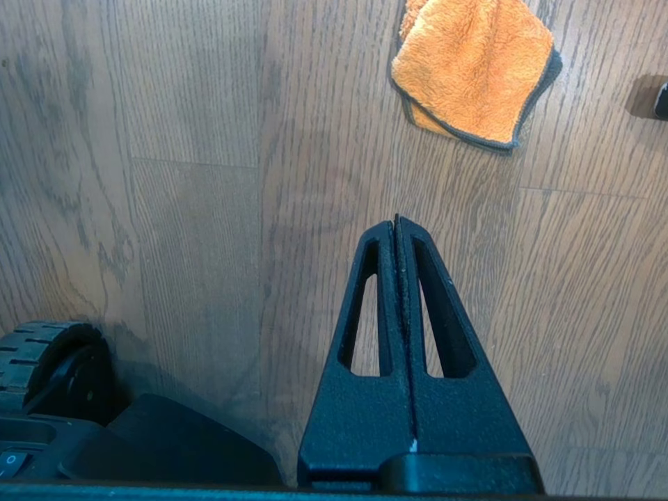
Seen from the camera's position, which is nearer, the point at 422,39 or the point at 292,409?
the point at 422,39

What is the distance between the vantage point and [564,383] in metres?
0.501

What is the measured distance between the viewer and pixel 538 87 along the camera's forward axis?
1.246ft

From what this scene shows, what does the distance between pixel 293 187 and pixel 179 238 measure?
0.450 ft

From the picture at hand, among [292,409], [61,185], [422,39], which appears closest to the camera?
[422,39]

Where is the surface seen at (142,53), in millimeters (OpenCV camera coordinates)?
(-175, -181, 417)

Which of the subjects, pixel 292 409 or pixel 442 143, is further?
pixel 292 409

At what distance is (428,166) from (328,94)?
0.115 meters

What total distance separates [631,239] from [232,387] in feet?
1.541

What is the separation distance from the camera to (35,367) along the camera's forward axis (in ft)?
1.385

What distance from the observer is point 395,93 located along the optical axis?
0.405m

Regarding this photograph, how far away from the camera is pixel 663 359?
1.575ft

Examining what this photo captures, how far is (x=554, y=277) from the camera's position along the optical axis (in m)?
0.453

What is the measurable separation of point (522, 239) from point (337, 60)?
0.813 ft

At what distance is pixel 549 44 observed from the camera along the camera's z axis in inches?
14.08

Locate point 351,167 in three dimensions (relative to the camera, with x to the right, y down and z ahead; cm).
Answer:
(1.7, -8.0, 43.4)

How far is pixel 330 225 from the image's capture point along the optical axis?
18.00 inches

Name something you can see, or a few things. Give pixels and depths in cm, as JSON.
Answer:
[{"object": "cloth", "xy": [475, 70], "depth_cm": 35.7}]
